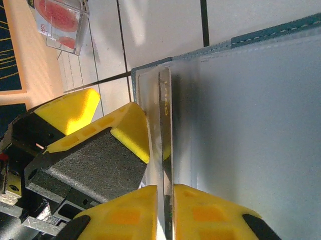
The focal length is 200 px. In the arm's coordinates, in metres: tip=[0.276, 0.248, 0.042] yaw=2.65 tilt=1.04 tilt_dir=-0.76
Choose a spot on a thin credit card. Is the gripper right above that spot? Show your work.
Thin credit card: pixel (165, 140)
Going straight down, the gripper lands at: (205, 179)
Offset right in the picture ≈ -0.007 m
Offset up in the picture ≈ 0.025 m
Picture right, in the arm's axes = (cos(yaw), sin(yaw)) = (cos(2.65), sin(2.65)) = (-0.882, 0.472)
Picture up, in the arm's axes = (-sin(yaw), cos(yaw)) = (-0.472, -0.882)
Move = offset right * picture right + offset up * picture up = -0.007 * (-0.882, 0.472) + 0.025 * (-0.472, -0.882) = (-0.006, -0.025) m
Goal = tip + move = (0.276, 0.248) + (-0.006, -0.025) = (0.270, 0.223) m
Length of the move = sqrt((-0.006)^2 + (-0.025)^2) = 0.026 m
Lined up (within 0.02 m)? 0.026 >= 0.02, so no
